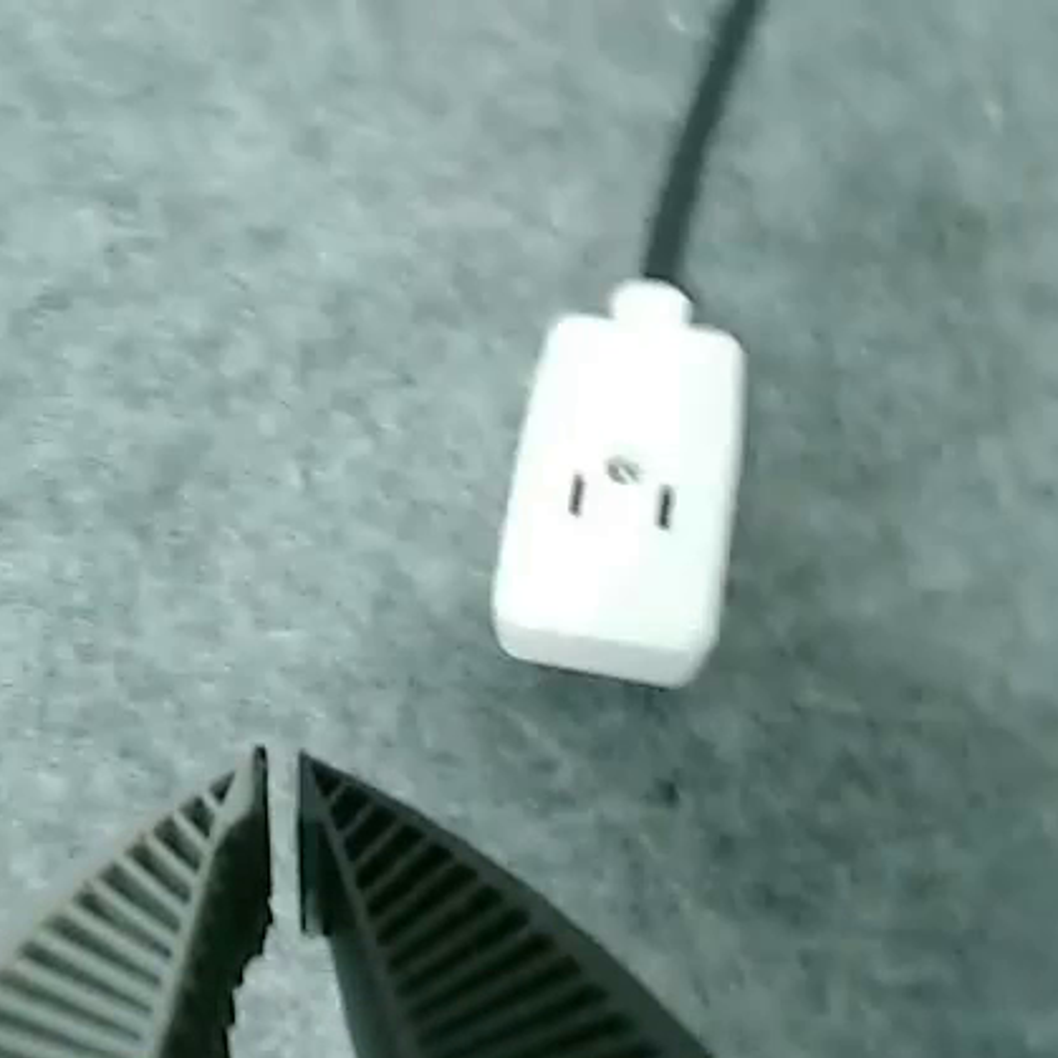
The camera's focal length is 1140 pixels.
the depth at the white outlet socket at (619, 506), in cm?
Relative to the camera, the white outlet socket at (619, 506) sits at a depth of 15.3 centimetres.
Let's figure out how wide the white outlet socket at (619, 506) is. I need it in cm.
The white outlet socket at (619, 506) has a width of 3.0 centimetres.
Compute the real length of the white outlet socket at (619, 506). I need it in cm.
In the real world, the longest dimension of the white outlet socket at (619, 506) is about 5.8 centimetres.
